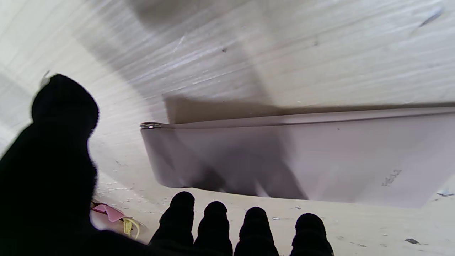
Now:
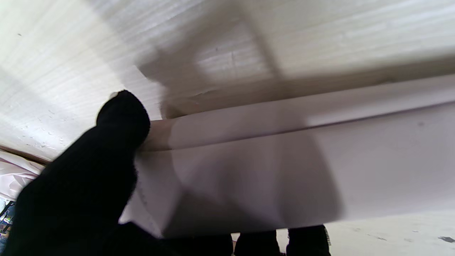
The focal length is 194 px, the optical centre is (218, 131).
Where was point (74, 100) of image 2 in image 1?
[108, 131]
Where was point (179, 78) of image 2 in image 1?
[198, 118]
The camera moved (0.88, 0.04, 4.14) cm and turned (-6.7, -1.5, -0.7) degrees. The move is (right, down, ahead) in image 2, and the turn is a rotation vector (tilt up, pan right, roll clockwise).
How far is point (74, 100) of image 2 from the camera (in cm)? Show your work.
In image 1: (108, 131)
Lens distortion: small
Without the rotation = (108, 131) rotated by (6.7, 1.5, 0.7) degrees = (114, 107)
Shift in x = 114 - 74 = 40 px
Pixels from centre = 114 - 218 = -104 px
Depth = (focal length * move right - pixels from centre * move ahead) / shift = (194 * 0.88 - (-104) * 4.14) / 40 = (170.72 - (-430.56)) / 40 = 601.28 / 40 = 15.0 cm
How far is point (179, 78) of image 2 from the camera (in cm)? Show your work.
In image 1: (198, 118)
Lens distortion: small
Without the rotation = (198, 118) rotated by (6.7, 1.5, 0.7) degrees = (203, 95)
Shift in x = 203 - 179 = 24 px
Pixels from centre = 203 - 218 = -15 px
Depth = (focal length * move right - pixels from centre * move ahead) / shift = (194 * 0.88 - (-15) * 4.14) / 24 = (170.72 - (-62.1)) / 24 = 232.82 / 24 = 9.7 cm
